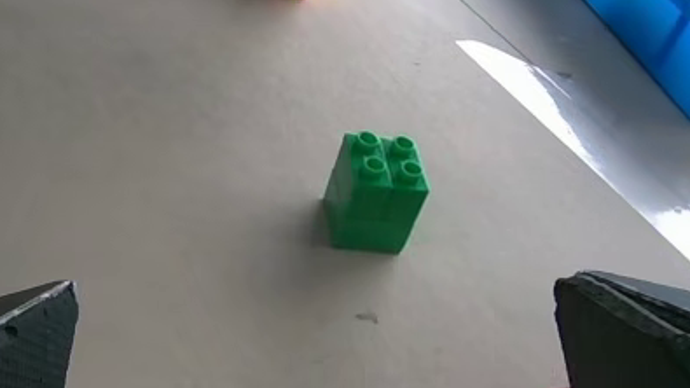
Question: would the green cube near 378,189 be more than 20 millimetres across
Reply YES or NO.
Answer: YES

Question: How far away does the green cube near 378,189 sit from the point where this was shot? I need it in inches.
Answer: Roughly 10 inches

